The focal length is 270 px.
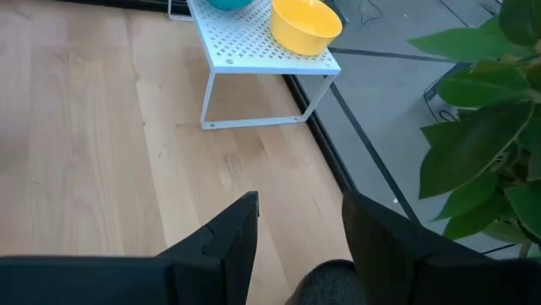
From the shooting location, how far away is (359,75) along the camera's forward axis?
2389 millimetres

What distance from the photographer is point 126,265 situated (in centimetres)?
3.4

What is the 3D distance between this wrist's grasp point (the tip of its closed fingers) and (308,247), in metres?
0.325

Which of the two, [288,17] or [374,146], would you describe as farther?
[374,146]

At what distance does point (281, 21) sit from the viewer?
0.402 m

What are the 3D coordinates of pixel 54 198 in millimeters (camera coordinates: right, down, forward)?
(-265, 54, 329)

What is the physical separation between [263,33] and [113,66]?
10.46 inches

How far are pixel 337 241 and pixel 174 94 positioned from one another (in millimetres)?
371

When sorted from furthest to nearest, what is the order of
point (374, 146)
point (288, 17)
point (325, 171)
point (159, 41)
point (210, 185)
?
point (374, 146) > point (159, 41) > point (325, 171) > point (288, 17) > point (210, 185)

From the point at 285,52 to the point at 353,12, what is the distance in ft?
10.343

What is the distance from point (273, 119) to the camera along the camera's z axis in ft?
1.730

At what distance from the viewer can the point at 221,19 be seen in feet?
1.369

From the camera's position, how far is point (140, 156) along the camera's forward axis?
1.305 ft

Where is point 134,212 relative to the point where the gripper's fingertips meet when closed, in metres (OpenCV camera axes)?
(-0.189, 0.056, 0.244)

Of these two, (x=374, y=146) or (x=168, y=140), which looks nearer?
(x=168, y=140)

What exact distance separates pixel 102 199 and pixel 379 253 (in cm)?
36.9

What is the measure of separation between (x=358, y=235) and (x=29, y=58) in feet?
1.824

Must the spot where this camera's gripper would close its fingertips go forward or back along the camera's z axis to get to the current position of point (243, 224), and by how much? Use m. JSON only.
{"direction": "back", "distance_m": 0.033}

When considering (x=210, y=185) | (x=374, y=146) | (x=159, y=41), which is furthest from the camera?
(x=374, y=146)

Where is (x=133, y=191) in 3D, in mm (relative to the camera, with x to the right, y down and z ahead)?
(-187, 49, 367)

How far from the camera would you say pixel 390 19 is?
3.345 meters

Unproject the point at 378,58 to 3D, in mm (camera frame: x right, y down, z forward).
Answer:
(1052, -953, 2697)

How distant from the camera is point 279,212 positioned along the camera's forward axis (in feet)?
1.391

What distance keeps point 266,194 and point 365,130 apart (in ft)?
5.653

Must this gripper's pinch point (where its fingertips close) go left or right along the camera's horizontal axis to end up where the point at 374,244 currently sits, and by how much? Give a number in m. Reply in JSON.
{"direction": "right", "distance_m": 0.019}

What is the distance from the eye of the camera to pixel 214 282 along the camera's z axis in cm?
5.3
